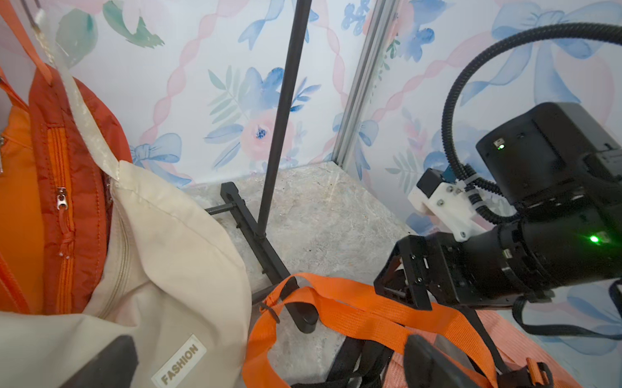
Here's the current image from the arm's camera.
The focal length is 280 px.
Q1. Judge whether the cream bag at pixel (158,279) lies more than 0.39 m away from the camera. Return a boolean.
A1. false

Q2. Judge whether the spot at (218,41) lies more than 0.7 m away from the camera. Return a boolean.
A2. false

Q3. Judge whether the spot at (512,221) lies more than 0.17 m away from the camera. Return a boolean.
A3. true

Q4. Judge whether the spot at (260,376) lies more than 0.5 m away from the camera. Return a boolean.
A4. false

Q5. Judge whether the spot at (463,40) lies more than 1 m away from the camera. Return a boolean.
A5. false

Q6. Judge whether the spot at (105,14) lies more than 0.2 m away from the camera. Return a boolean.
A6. true

